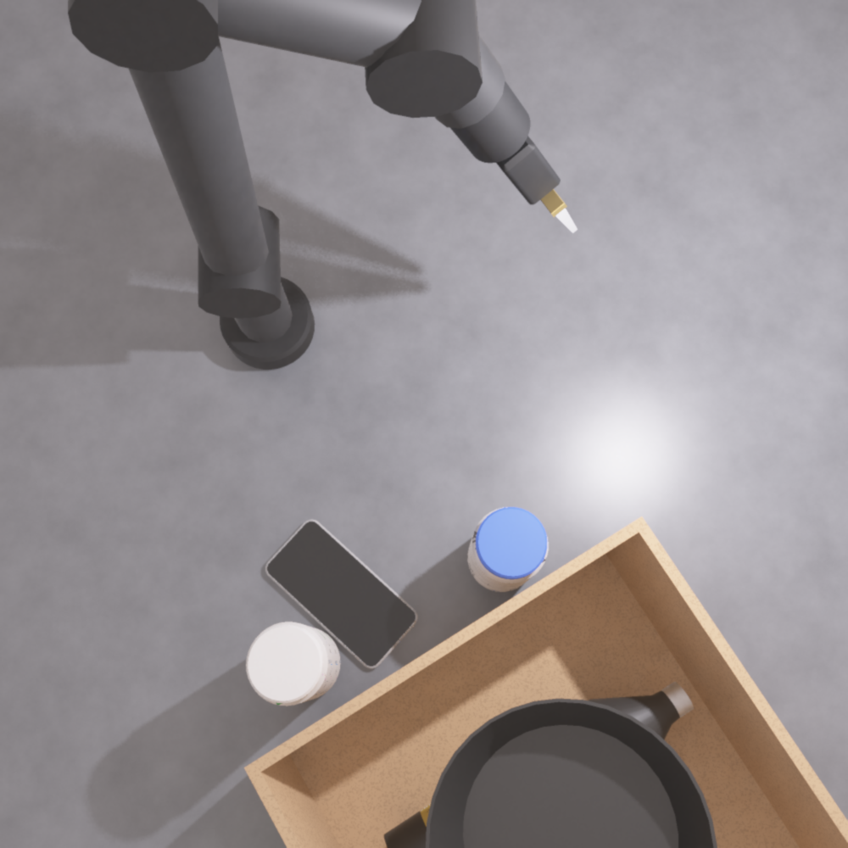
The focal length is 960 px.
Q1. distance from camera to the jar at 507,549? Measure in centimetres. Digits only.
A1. 87.3

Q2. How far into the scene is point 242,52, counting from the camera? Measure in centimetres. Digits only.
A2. 115.5

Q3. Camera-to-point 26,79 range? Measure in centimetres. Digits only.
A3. 114.8

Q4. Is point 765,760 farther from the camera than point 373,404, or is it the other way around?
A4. point 373,404

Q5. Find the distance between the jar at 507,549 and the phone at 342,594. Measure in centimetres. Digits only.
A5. 20.9

